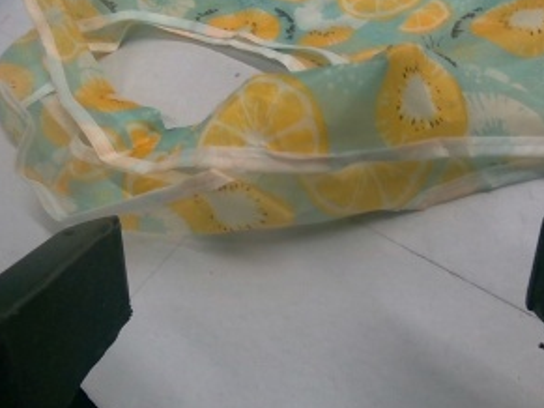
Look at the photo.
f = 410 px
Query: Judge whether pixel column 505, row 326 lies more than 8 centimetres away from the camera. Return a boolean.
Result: True
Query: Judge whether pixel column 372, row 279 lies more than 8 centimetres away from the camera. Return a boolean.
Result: True
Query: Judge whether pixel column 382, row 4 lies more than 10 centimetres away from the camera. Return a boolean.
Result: True
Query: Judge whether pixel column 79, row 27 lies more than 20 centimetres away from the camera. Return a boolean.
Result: True
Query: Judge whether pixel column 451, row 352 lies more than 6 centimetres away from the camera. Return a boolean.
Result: True
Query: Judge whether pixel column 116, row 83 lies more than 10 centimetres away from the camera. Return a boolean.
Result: True
